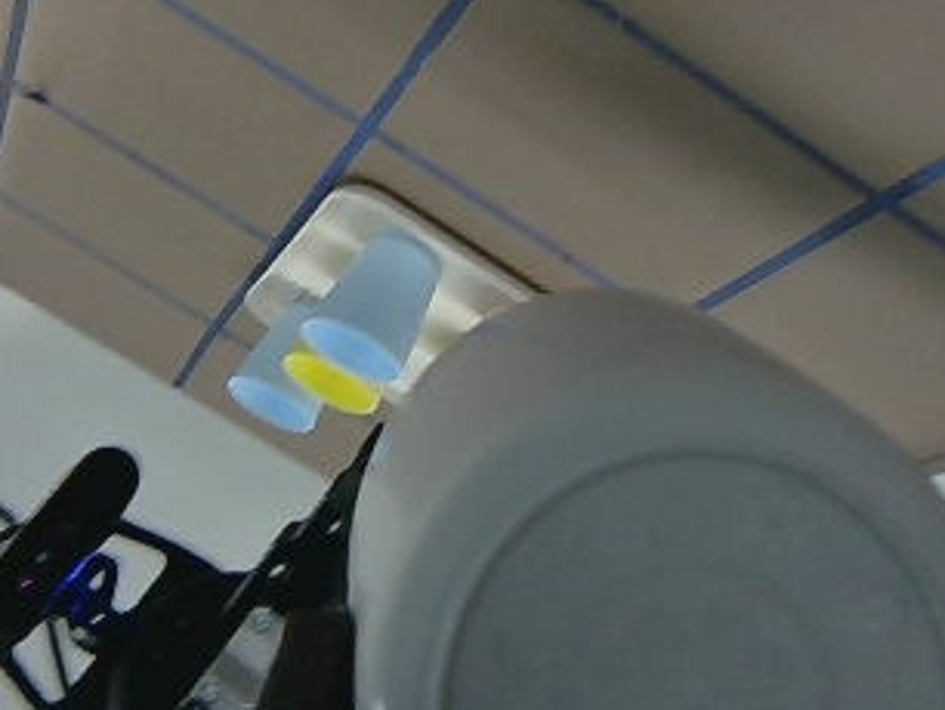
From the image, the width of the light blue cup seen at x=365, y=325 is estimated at 6.3 centimetres.
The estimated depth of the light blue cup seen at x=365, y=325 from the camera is 95.9 centimetres.
